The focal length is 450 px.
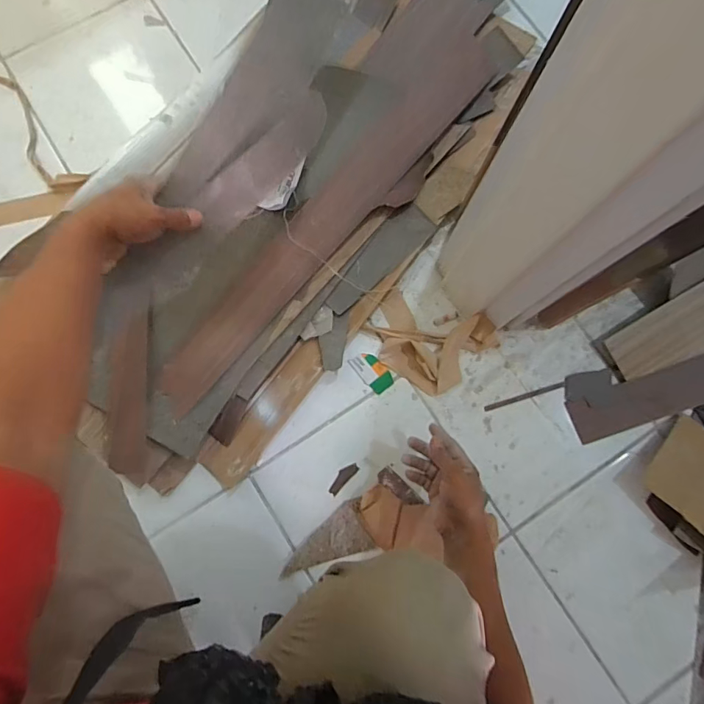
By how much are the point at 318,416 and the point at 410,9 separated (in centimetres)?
79.5

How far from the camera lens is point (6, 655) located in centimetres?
21.9

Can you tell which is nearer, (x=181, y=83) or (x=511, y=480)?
(x=511, y=480)

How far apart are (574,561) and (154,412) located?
69.2cm

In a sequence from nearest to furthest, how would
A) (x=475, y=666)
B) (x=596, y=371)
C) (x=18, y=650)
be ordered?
(x=18, y=650)
(x=475, y=666)
(x=596, y=371)

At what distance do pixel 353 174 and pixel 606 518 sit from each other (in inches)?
27.42

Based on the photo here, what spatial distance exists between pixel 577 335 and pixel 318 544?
55.9cm

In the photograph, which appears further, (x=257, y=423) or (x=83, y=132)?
(x=83, y=132)

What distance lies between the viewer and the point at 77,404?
1.191 feet

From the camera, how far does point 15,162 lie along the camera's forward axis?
806mm

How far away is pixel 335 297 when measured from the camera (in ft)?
2.48

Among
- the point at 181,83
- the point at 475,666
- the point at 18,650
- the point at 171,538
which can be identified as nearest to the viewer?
the point at 18,650

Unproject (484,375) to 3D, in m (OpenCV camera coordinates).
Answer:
(0.224, 0.040, 0.764)

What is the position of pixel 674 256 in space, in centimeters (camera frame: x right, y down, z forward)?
(34.7, -10.2, 48.9)

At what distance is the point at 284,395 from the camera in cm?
73.1

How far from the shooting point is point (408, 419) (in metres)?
0.74

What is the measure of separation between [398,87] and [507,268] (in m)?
0.43

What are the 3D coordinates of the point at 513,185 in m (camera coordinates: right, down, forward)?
(0.170, -0.175, 0.479)

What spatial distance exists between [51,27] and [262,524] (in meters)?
1.02

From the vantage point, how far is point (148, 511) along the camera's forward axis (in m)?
0.69

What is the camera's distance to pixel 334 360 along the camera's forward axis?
73.2 centimetres

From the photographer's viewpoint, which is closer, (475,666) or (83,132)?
(475,666)

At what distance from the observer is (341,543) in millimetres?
705
